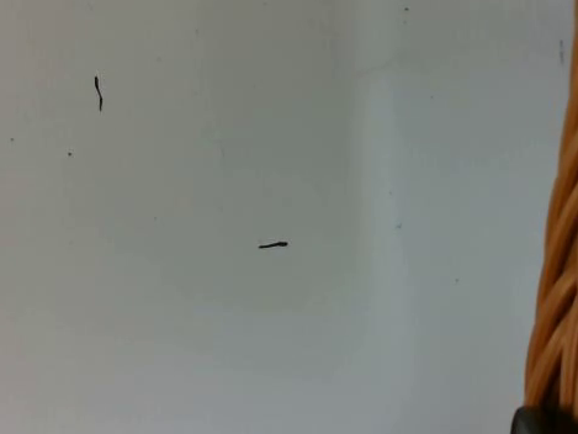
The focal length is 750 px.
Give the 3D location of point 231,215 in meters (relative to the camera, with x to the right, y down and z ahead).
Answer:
(-0.026, -0.001, 0.341)

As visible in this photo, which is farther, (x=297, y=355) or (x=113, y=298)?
(x=297, y=355)

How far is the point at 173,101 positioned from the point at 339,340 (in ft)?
0.46

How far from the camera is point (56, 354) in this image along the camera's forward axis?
0.32 meters

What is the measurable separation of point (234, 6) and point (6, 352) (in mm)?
173

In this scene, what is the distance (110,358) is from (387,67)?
18.5cm

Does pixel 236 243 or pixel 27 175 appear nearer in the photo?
pixel 27 175

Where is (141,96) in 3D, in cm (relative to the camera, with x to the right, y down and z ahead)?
(-6.2, -5.0, 31.9)

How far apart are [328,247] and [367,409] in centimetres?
8.9

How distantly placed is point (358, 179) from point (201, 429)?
0.14 meters

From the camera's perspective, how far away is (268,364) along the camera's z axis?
0.36 m

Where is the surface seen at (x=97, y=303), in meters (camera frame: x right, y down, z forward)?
(-0.081, 0.037, 0.322)

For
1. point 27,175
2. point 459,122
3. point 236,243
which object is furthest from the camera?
point 459,122

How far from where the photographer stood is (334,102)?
35.4 cm

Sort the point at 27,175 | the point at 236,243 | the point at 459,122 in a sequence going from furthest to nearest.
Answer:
1. the point at 459,122
2. the point at 236,243
3. the point at 27,175

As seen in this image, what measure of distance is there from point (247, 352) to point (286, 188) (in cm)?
7.9

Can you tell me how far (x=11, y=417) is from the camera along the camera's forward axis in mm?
313

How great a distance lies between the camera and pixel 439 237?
0.39 meters

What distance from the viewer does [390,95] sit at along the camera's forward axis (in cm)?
36.5

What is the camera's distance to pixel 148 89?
32.0 centimetres

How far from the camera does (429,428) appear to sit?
39.7 centimetres

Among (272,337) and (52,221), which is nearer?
(52,221)

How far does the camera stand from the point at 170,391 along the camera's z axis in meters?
0.34
